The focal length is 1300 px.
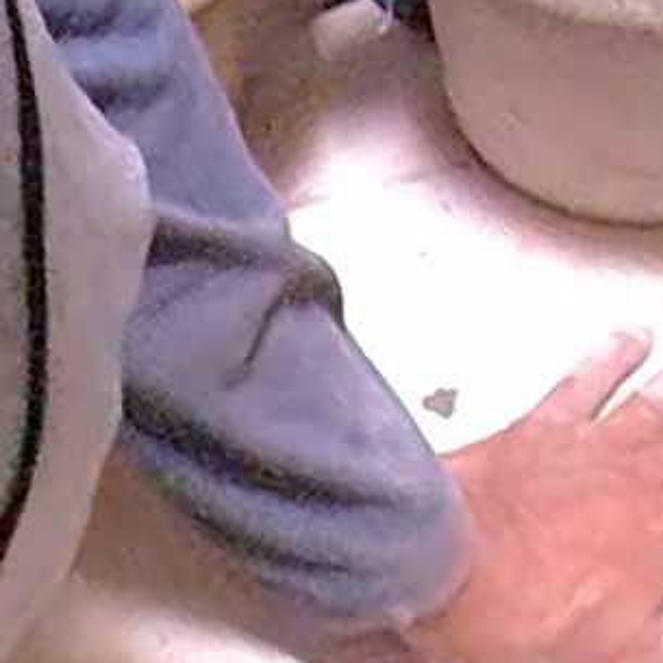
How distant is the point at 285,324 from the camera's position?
0.352 meters

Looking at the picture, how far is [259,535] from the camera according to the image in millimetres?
376

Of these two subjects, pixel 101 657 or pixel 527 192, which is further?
pixel 527 192

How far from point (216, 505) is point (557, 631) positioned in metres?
0.124

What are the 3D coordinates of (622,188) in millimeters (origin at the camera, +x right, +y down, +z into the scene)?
(124, -61, 551)

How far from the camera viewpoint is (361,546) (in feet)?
1.250

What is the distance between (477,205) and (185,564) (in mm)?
219

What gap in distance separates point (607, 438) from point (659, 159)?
4.85 inches

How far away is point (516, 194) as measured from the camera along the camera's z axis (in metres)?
0.583

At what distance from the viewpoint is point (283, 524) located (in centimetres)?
37.4

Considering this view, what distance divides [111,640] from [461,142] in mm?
269

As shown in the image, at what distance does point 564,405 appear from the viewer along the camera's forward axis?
49.2cm

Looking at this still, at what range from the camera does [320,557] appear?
38.1 cm

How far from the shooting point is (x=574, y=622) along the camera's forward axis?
1.382 feet

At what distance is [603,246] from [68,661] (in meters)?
0.280

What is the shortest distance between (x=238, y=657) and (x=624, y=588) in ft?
0.429

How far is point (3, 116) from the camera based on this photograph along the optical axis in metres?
0.151

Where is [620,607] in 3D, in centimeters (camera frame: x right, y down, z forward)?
(9.2, 8.6, 42.5)

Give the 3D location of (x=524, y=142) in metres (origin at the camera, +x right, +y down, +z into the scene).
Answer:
(0.084, -0.082, 0.559)
